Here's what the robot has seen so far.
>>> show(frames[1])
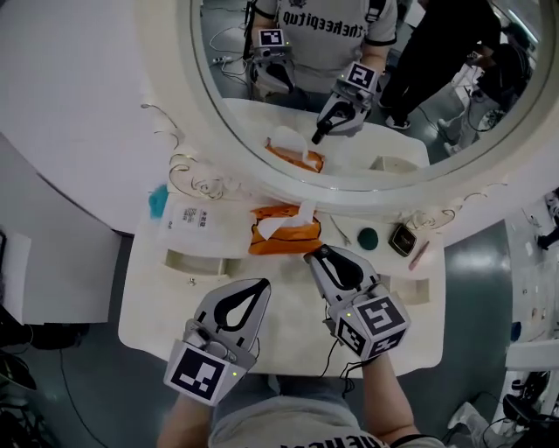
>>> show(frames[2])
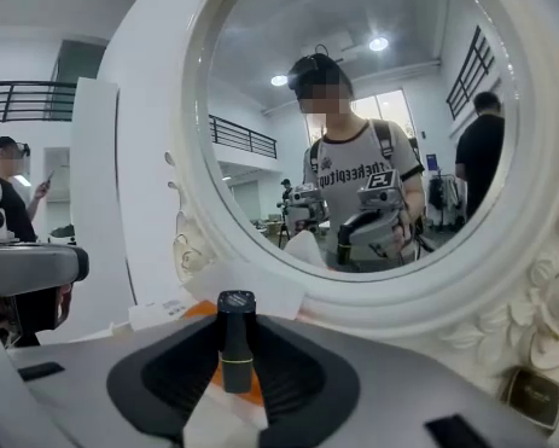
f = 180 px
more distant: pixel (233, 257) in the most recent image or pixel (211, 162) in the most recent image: pixel (211, 162) in the most recent image
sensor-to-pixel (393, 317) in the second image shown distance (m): 0.149
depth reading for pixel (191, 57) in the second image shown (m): 0.253
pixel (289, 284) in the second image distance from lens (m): 0.192
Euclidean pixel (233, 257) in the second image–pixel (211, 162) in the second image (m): 0.178
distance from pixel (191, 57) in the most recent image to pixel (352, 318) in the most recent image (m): 0.488
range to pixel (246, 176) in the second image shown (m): 4.104
